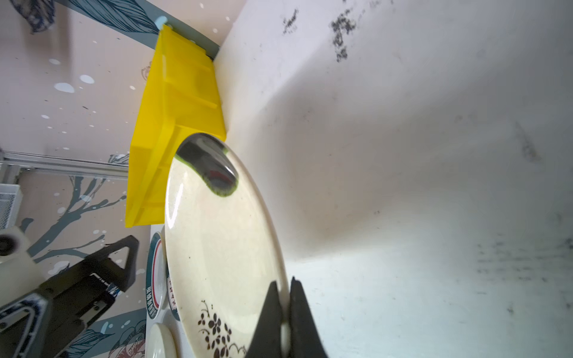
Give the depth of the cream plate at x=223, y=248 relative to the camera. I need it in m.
The depth is 0.144 m.

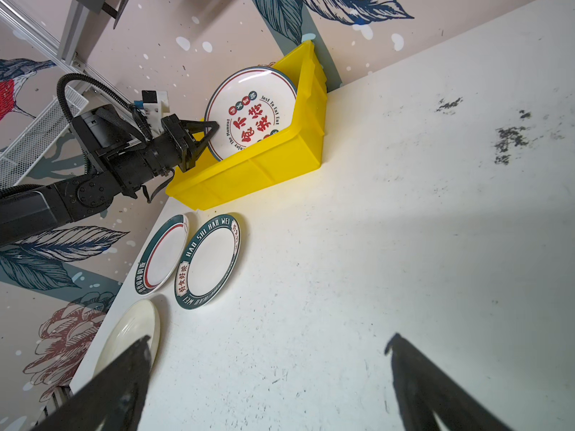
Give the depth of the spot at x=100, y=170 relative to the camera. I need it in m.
The depth is 0.351 m.

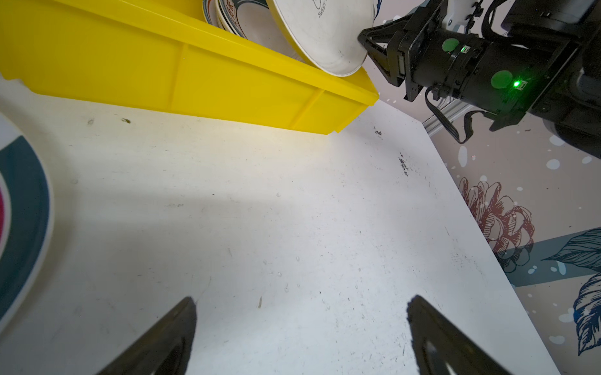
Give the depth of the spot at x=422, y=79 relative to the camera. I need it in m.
The depth is 0.255 m.

